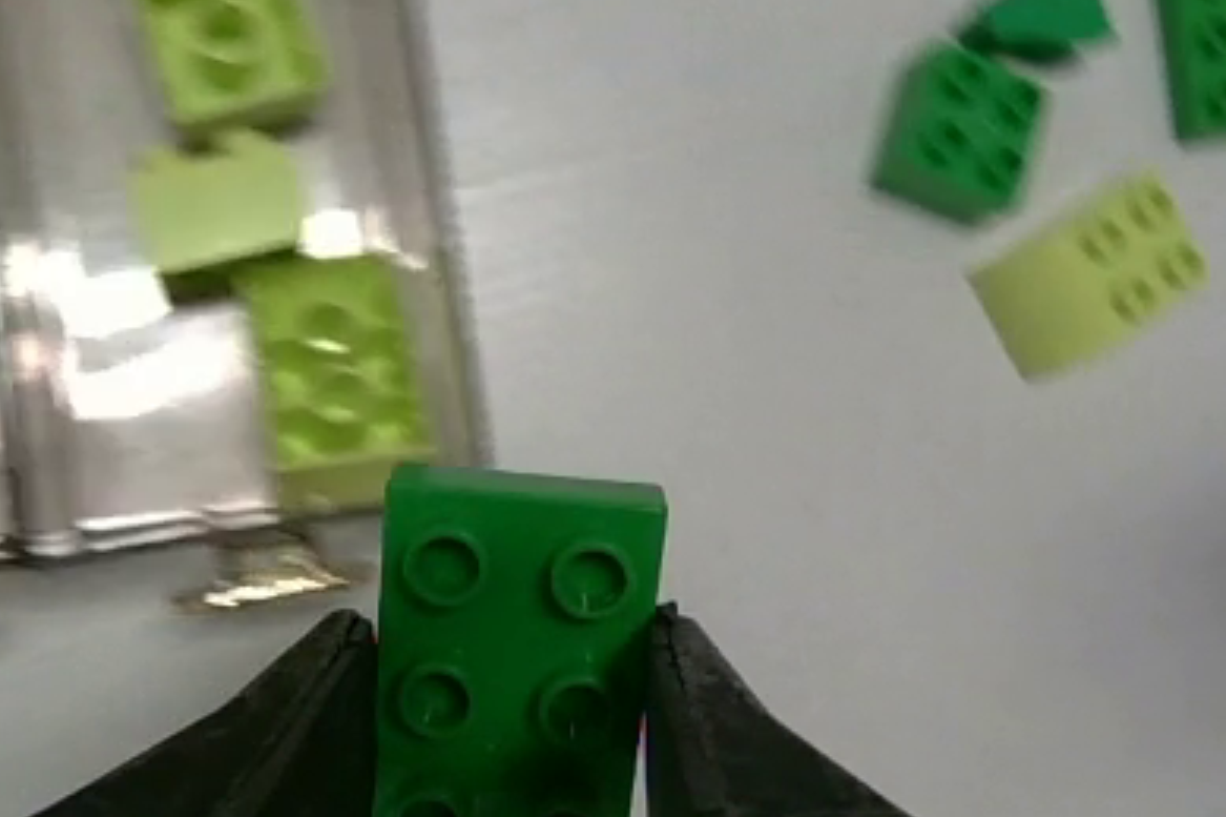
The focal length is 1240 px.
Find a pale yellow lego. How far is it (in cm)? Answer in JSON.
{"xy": [1107, 269], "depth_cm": 29.9}
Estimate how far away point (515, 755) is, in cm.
14.4
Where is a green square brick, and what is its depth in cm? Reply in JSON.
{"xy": [521, 578], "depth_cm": 13.9}
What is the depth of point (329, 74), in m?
0.271
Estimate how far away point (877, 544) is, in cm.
30.6
